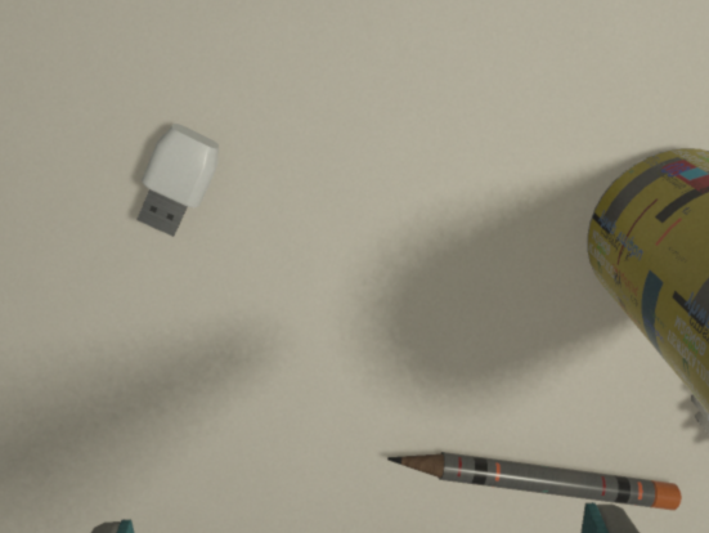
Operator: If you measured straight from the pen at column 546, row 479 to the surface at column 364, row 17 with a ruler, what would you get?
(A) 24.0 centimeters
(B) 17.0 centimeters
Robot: (B)
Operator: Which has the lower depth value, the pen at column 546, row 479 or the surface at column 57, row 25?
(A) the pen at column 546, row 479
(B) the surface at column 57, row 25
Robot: (B)
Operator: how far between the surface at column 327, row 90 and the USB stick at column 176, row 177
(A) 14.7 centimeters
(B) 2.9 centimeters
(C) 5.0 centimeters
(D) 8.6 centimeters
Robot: (C)
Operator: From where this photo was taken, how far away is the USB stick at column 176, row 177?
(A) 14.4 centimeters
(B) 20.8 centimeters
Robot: (B)
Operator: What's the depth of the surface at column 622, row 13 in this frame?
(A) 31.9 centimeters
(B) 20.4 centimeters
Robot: (B)
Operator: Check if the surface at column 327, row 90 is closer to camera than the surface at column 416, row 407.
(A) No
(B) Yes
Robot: (B)
